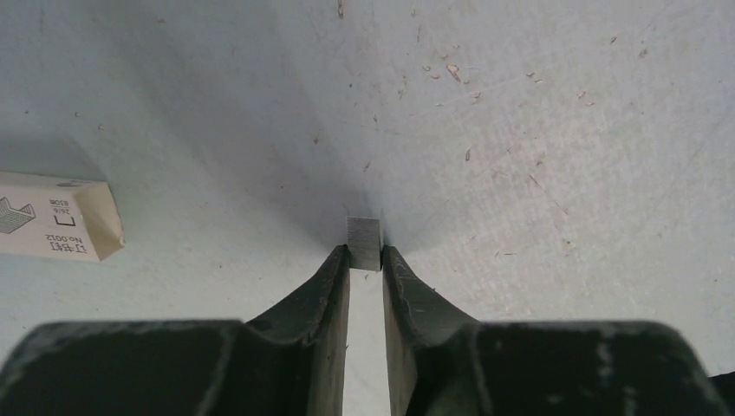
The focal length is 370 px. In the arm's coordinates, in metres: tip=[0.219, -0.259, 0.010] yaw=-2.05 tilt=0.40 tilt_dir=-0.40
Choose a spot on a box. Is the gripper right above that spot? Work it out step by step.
Box: pixel (60, 218)
Spot straight below the gripper: (365, 251)
Offset right in the picture ≈ -0.107 m
Offset up in the picture ≈ 0.022 m
Picture right, in the arm's axes = (cos(yaw), sin(yaw)) = (cos(-2.05), sin(-2.05)) = (-0.461, -0.887)
Picture up, in the arm's axes = (-sin(yaw), cos(yaw)) = (0.887, -0.461)
Move = offset right × picture right + offset up × picture up = -0.107 × (-0.461, -0.887) + 0.022 × (0.887, -0.461) = (0.069, 0.085) m
Target = tip + move = (0.219, -0.259) + (0.069, 0.085) = (0.288, -0.174) m
Distance to move = √(0.069² + 0.085²) = 0.109 m
Lined up (within 0.02 m)? 0.109 ≥ 0.02, so no
